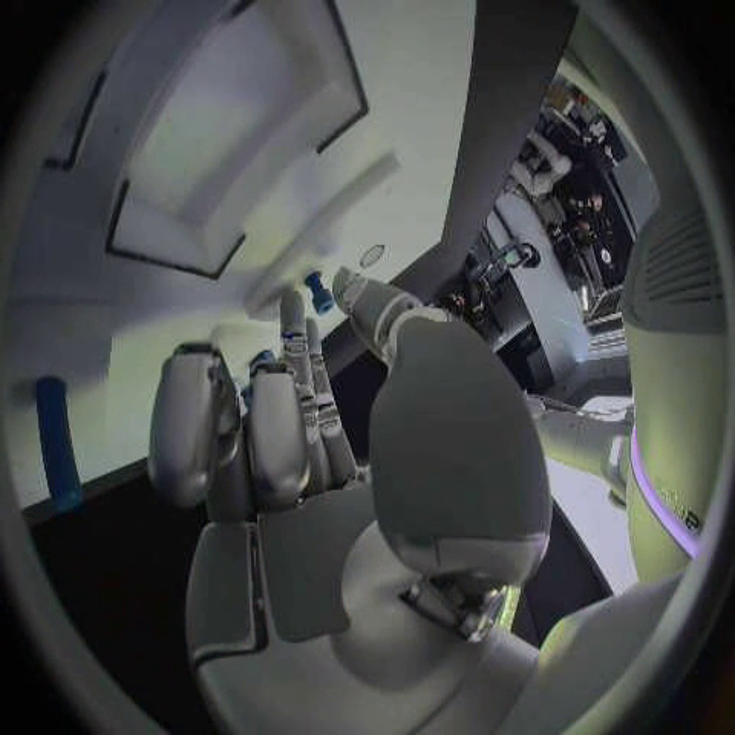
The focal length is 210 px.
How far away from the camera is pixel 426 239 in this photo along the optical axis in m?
0.200

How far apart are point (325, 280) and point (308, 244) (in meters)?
0.042

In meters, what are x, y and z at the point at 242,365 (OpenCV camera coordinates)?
(-0.106, -0.001, 0.164)

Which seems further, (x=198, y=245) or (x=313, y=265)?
(x=313, y=265)

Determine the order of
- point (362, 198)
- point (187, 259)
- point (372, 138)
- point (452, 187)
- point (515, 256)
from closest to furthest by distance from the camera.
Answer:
point (187, 259) → point (372, 138) → point (362, 198) → point (452, 187) → point (515, 256)

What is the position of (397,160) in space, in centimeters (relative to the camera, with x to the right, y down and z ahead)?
(1.9, -8.8, 8.7)

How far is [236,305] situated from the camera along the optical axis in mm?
104

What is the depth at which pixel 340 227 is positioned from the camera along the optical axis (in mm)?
105

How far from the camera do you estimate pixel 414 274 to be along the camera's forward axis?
0.951ft

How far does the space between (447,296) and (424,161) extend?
0.568m

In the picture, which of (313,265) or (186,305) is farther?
(313,265)

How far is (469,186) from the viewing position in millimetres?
149

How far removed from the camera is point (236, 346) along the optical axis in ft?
0.447

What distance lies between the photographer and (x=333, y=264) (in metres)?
0.131

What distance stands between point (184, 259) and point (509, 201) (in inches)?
120.48

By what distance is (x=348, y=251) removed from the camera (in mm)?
130

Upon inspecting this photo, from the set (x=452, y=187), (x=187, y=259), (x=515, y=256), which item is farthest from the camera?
(x=515, y=256)

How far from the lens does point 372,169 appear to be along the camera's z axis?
0.276ft

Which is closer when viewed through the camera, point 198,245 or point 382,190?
point 198,245

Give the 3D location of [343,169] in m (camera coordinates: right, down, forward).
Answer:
(-0.008, -0.070, 0.075)

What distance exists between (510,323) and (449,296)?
995mm

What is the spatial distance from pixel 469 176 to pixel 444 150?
6.1cm

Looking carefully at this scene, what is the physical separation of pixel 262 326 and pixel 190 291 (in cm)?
6.9
